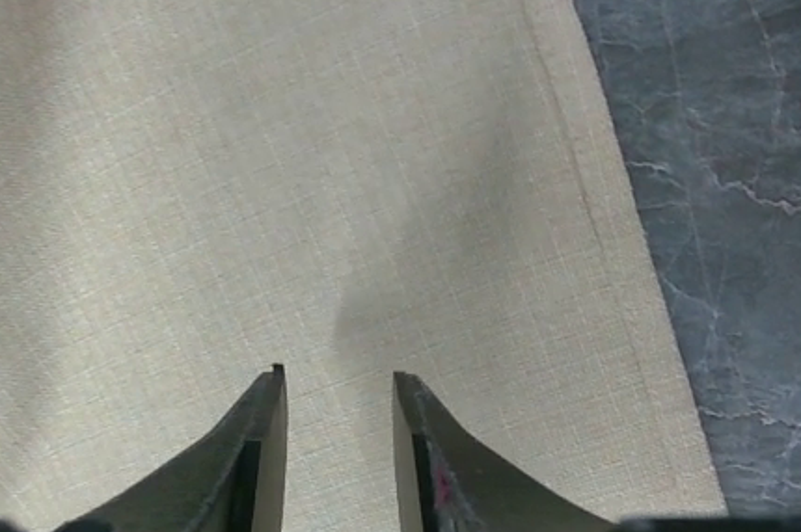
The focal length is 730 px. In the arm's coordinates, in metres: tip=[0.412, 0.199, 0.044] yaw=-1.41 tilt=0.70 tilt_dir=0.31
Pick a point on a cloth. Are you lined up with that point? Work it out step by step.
Cloth: pixel (135, 125)
Where the gripper would land if it went straight down: (355, 353)
Offset right in the image ≈ -0.052 m
Offset up in the image ≈ 0.055 m
Image right, in the arm's axes = (cos(yaw), sin(yaw)) = (cos(-1.41), sin(-1.41)) = (0.160, -0.987)
Image up, in the arm's axes = (-sin(yaw), cos(yaw)) = (0.987, 0.160)
Move = offset right × image right + offset up × image up = -0.052 × (0.160, -0.987) + 0.055 × (0.987, 0.160) = (0.046, 0.060) m
Goal = tip + move = (0.412, 0.199) + (0.046, 0.060) = (0.458, 0.259) m
Distance to move = √(0.046² + 0.060²) = 0.076 m
Lined up (within 0.02 m)? 0.076 ≥ 0.02, so no
